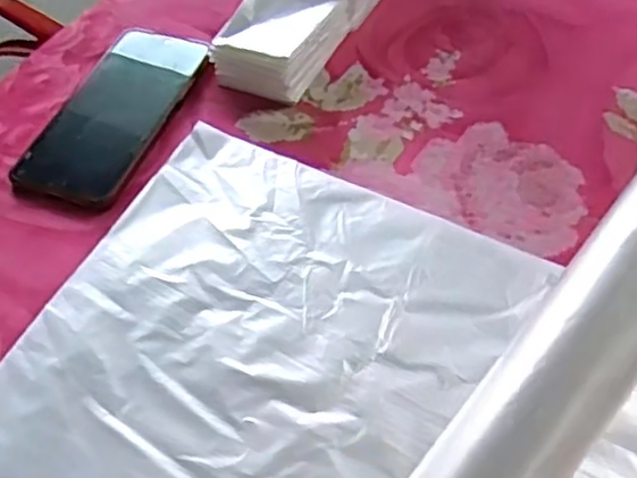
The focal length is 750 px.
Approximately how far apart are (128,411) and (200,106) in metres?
0.227

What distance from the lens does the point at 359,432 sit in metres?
0.375

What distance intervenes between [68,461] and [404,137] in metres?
0.281

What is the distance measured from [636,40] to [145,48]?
35.4cm

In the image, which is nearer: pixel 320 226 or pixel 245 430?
pixel 245 430

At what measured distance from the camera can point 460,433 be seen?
0.251m

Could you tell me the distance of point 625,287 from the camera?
261mm

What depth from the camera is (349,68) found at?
1.762 feet

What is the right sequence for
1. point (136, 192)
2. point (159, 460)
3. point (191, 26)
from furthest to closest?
point (191, 26) > point (136, 192) > point (159, 460)

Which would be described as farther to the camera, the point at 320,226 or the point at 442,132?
the point at 442,132

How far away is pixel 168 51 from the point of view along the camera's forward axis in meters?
0.547

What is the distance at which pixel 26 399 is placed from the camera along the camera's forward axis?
39.0 centimetres

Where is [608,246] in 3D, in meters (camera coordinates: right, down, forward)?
(0.102, 0.003, 0.267)

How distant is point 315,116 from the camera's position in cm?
51.2

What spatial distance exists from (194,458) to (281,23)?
0.970ft

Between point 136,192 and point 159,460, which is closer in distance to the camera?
point 159,460

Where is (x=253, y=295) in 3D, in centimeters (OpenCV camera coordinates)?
(-3.7, 3.2, 42.5)

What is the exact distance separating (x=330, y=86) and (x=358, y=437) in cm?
25.6

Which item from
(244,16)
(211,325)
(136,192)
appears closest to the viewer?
(211,325)

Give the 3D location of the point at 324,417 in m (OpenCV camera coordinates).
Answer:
(0.003, 0.090, 0.380)

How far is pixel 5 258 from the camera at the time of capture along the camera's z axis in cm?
45.4

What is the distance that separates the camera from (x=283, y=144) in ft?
1.631

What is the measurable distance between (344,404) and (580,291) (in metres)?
0.158
